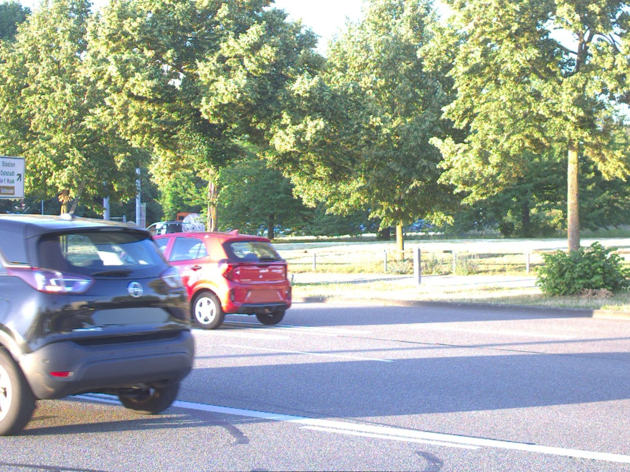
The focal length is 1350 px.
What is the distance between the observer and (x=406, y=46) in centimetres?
3834

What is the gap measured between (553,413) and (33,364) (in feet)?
14.3

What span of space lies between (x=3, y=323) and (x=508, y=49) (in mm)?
18444

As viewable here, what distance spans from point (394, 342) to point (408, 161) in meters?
19.9

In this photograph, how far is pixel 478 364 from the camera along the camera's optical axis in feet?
50.1

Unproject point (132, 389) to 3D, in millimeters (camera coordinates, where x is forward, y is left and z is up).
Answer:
(9157, 1241, -1038)

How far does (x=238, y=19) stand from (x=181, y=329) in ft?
77.7

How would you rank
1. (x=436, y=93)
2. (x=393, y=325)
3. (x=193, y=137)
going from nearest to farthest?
(x=393, y=325)
(x=193, y=137)
(x=436, y=93)

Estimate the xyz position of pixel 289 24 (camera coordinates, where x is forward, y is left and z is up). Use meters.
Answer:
(33.70, 0.64, 5.25)

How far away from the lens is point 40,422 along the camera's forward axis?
934cm

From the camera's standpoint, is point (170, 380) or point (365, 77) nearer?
point (170, 380)

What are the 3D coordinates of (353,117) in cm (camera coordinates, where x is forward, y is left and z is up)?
(3342, -96, 292)

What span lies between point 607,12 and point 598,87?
1401 mm

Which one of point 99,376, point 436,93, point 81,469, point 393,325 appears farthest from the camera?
point 436,93

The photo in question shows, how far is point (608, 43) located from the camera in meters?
25.2

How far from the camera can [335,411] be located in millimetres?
11180

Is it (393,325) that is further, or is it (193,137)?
(193,137)

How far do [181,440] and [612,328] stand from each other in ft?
41.4

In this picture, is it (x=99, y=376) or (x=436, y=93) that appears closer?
(x=99, y=376)

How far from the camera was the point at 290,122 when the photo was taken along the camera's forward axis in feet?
106

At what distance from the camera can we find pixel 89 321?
9.14 metres

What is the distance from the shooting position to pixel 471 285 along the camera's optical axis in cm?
3176

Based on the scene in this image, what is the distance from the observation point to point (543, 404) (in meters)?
11.8
